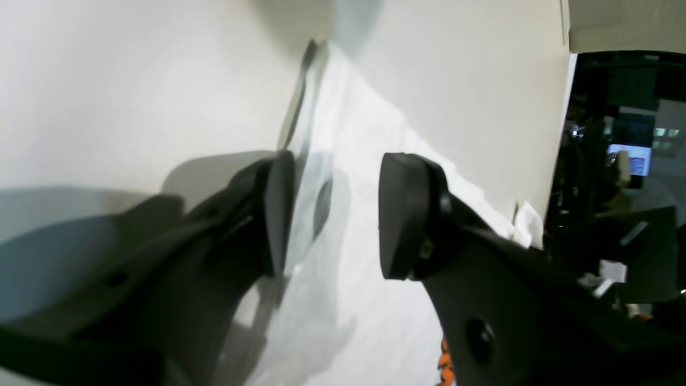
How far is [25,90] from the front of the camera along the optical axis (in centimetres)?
6.6

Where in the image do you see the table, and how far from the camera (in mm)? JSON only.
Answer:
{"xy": [134, 81], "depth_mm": 81}

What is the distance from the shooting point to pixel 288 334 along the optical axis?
0.428 ft

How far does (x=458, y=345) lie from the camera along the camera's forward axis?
0.267ft

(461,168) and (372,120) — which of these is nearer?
(372,120)

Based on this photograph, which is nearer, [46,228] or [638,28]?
[46,228]

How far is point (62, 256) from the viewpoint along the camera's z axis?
7.5 centimetres

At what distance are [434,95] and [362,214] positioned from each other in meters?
0.11

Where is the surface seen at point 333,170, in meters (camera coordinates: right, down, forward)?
(-0.008, -0.012, 0.140)

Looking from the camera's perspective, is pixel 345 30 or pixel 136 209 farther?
pixel 345 30

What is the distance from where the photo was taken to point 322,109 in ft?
0.43

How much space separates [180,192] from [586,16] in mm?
770

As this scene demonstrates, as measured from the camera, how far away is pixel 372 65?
15.4cm

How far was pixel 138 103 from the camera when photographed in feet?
0.27

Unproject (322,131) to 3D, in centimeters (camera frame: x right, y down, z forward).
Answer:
(-1.2, -2.9, 13.3)

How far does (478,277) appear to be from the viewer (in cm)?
7.4

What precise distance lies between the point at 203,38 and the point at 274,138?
0.04 meters

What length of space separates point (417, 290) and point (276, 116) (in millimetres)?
164
